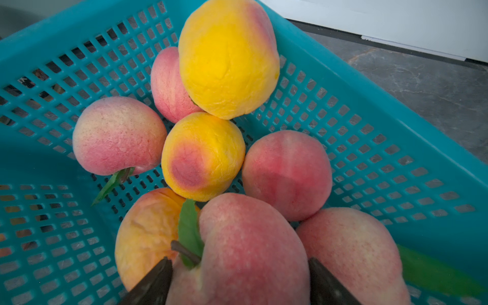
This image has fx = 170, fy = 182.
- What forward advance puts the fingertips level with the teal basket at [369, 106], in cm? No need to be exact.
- 6 centimeters ahead.
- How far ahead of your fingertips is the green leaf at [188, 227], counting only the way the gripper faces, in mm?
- Around 5 millimeters forward.
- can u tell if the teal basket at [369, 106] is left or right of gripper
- The answer is right.
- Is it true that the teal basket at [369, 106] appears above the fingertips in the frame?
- Yes.
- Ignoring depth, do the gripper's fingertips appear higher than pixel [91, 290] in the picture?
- Yes.
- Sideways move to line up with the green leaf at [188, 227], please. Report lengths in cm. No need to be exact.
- For the green leaf at [188, 227]: 3 centimeters left.
